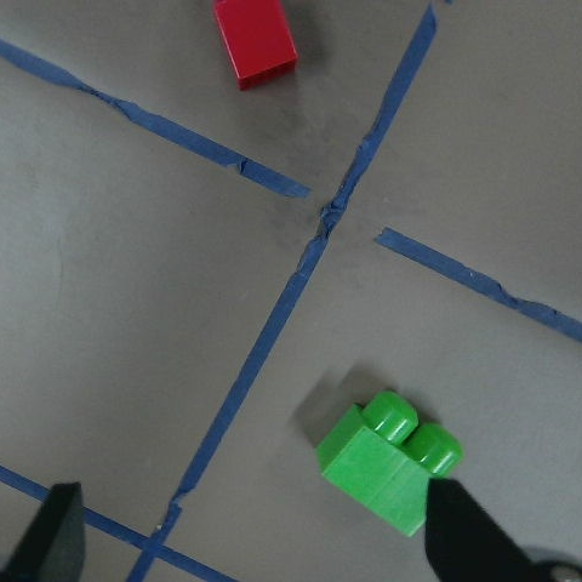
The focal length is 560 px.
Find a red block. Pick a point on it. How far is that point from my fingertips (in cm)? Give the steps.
Where the fingertips would meet: at (251, 494), depth: about 16.0 cm
Red block: at (254, 24), depth: about 26.9 cm
Forward = object depth - fingertip depth = 26.9 - 16.0 = 10.9 cm
Right of the fingertips: about 0.9 cm
Down from the fingertips: about -18.5 cm
Straight-line distance = sqrt(forward^2 + right^2 + down^2) = sqrt(10.9^2 + 0.9^2 + (-18.5)^2) = 21.5 cm
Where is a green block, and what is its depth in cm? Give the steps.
Pixel: (381, 457)
Opposite edges: (359, 500), (418, 420)
Size in the image = sqrt((418 - 359)^2 + (500 - 420)^2) = 99 px
Real size: about 5.5 cm
Depth = focal length * real size / size in the image = 560 * 5.5 / 99 = 31.1 cm
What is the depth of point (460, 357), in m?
0.327
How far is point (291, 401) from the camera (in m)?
0.341
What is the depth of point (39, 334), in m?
0.345
